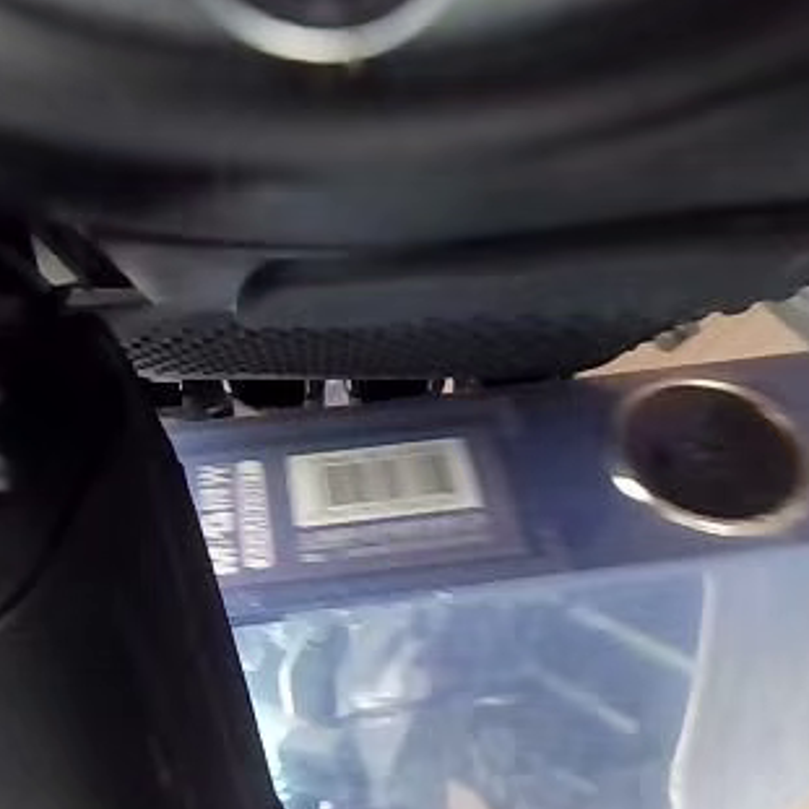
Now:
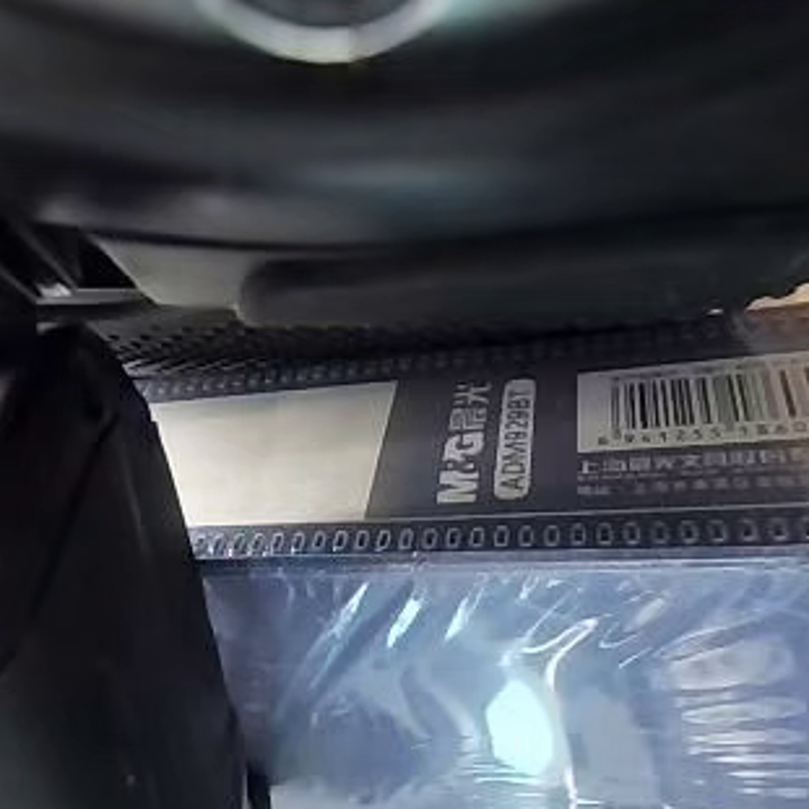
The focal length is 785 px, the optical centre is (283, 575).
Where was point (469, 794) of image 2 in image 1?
hidden
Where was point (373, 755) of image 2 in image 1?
hidden
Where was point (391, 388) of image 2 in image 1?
hidden
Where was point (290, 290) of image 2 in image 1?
on the gripper
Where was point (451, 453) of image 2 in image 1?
hidden
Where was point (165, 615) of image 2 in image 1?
on the gripper
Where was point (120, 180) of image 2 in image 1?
on the gripper
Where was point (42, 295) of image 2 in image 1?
on the gripper
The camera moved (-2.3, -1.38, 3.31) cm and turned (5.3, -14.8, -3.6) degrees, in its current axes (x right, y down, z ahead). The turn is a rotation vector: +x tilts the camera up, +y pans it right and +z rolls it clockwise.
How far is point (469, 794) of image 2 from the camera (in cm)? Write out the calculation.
Match in image 1: hidden, so can't triangulate
Depth by eye ≈ 11.0 cm
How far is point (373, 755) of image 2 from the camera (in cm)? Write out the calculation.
Match in image 1: hidden, so can't triangulate
Depth by eye ≈ 11.0 cm
